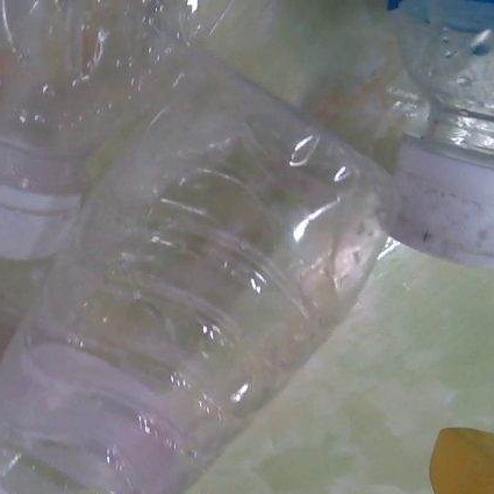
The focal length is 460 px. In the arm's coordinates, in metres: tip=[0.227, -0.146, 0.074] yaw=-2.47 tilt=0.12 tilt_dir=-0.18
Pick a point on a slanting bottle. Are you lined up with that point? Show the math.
Slanting bottle: at (227, 243)
Where the gripper would land: (219, 293)
Error right in the picture ≈ 0.003 m
Error up in the picture ≈ 0.021 m
Picture right, in the arm's axes = (cos(yaw), sin(yaw)) = (cos(-2.47), sin(-2.47)) = (-0.783, -0.622)
Picture up, in the arm's axes = (-sin(yaw), cos(yaw)) = (0.622, -0.783)
Move = error right × picture right + error up × picture up = 0.003 × (-0.783, -0.622) + 0.021 × (0.622, -0.783) = (0.011, -0.018) m
New position = tip + move = (0.227, -0.146) + (0.011, -0.018) = (0.238, -0.164) m
Distance to move = √(0.011² + (-0.018)²) = 0.021 m
Lined up (within 0.02 m)? 0.021 ≥ 0.02, so no
